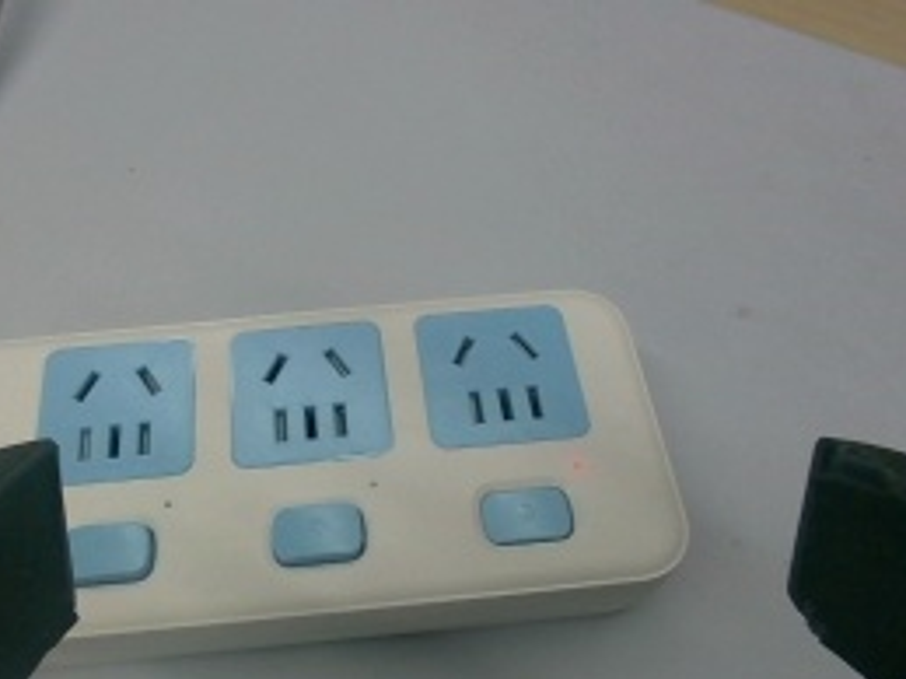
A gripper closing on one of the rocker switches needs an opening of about 0.012 meters.
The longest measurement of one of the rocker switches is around 0.019 meters.
